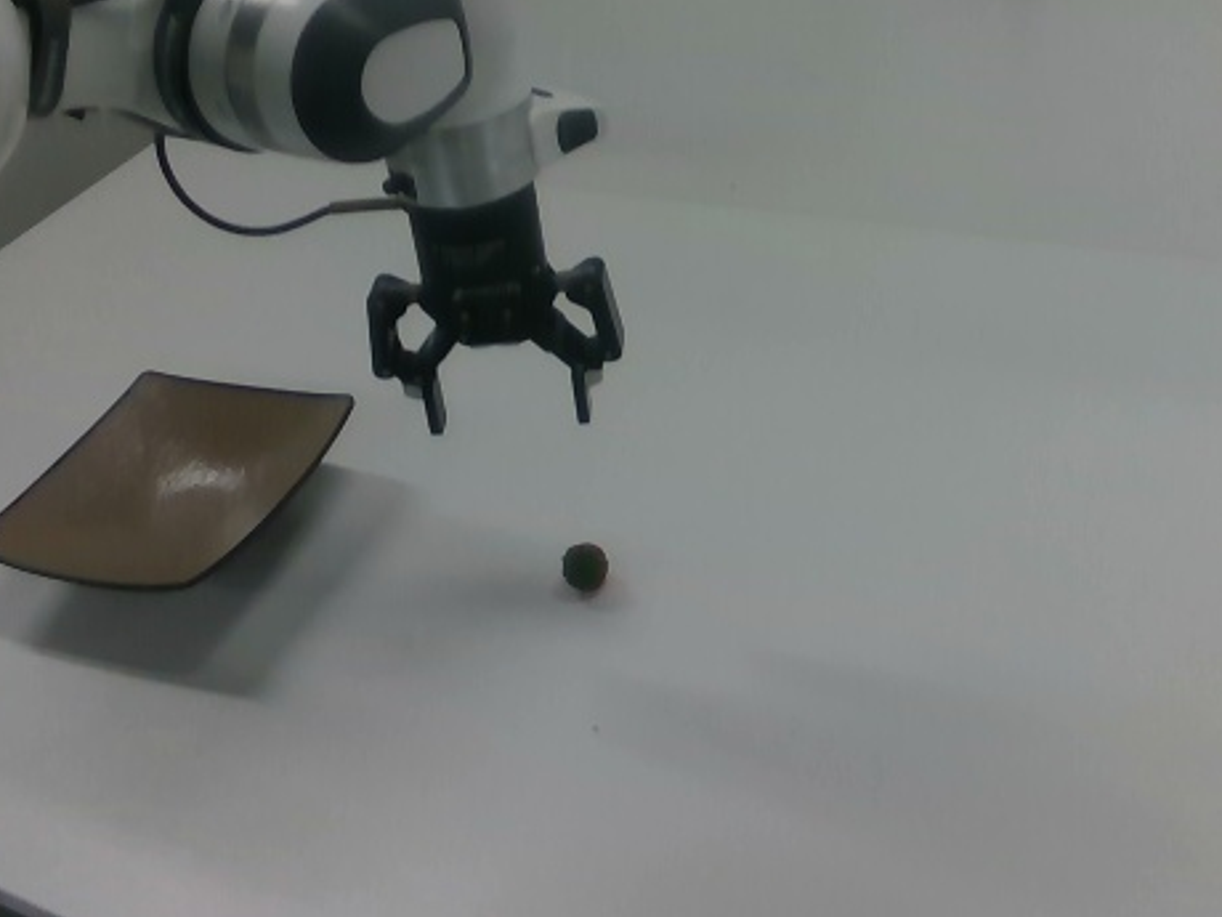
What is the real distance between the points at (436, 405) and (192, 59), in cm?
28.7
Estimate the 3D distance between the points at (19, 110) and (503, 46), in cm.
29.7
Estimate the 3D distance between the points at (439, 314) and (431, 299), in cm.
1.1
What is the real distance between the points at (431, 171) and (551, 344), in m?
0.139
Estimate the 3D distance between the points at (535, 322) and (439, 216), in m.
0.091
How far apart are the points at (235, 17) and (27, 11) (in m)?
0.093
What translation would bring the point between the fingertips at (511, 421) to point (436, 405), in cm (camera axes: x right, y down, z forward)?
-4.5, -1.1, -0.8
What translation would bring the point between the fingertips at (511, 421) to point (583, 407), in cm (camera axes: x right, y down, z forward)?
4.6, -1.0, -1.9
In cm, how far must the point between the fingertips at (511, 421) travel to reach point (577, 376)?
6.1
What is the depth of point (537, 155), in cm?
90.6
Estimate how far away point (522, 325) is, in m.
0.952
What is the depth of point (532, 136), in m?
0.899
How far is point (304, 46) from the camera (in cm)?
76.1
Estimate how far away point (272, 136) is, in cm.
79.6
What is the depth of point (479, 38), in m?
0.850
